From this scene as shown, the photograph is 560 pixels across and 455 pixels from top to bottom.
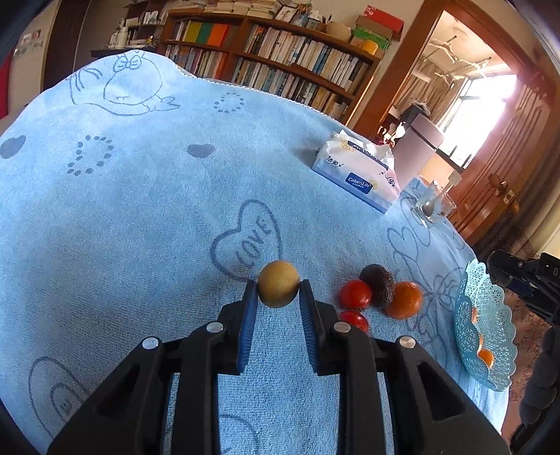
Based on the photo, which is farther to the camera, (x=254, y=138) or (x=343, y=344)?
(x=254, y=138)

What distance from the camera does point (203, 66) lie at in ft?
3.735

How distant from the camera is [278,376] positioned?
109 millimetres

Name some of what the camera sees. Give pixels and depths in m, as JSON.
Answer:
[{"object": "orange", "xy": [402, 300], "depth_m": 0.156}, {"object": "small yellow fruit", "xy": [278, 284], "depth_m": 0.112}]

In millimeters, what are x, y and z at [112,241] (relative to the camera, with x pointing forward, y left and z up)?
(116, 116, -9)

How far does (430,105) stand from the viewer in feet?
10.814

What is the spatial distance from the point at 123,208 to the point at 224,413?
0.515 ft

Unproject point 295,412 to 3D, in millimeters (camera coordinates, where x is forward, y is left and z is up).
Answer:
(95, -10, -112)

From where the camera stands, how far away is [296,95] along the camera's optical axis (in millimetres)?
1072

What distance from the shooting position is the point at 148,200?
150 mm

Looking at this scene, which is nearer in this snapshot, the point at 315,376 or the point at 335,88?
the point at 315,376

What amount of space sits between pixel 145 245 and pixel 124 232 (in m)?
0.020

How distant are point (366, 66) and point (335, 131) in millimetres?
838

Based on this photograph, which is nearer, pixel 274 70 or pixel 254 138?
pixel 254 138

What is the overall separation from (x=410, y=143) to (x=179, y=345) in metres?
0.390

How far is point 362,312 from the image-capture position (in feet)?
0.545

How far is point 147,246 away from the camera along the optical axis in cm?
12.8

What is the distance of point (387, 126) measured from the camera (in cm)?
249.6
